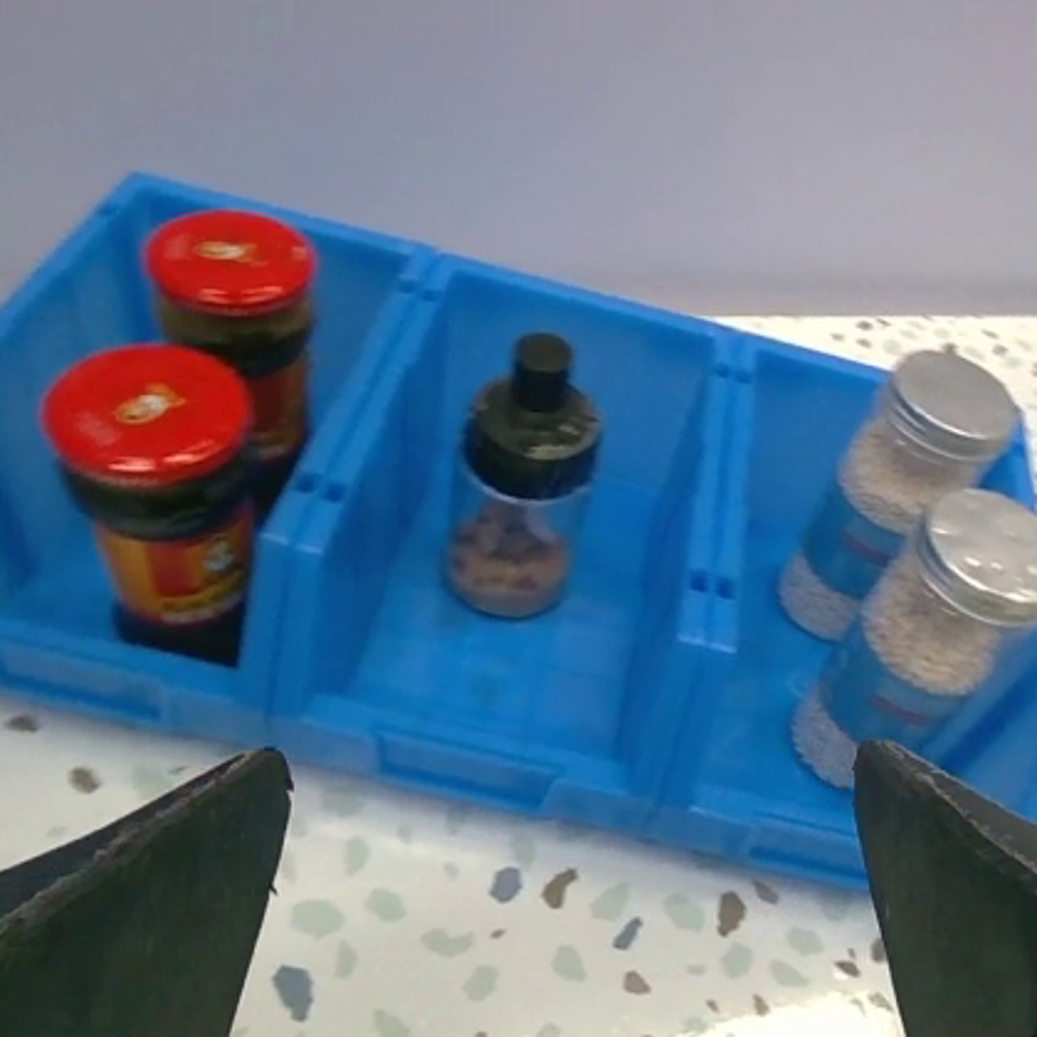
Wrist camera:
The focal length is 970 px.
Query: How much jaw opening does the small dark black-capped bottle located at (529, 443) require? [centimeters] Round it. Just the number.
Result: 6
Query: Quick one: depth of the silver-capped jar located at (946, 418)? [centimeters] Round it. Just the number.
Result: 40
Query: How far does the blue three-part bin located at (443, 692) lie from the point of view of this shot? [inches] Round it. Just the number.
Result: 17
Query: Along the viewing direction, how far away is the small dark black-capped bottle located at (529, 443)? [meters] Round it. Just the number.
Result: 0.40
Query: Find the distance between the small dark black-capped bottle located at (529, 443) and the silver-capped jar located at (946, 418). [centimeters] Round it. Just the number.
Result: 17
